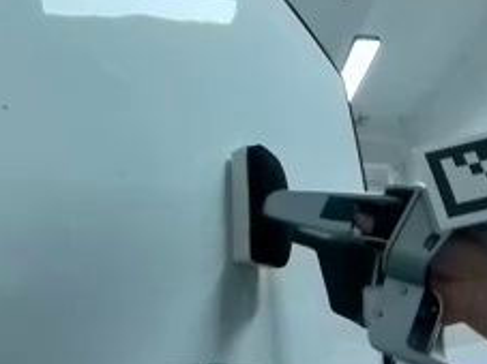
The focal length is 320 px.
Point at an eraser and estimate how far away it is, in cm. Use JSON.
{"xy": [256, 206], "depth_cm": 28.4}
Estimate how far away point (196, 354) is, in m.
0.226
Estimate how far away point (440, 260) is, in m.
0.179
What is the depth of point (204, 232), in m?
0.261
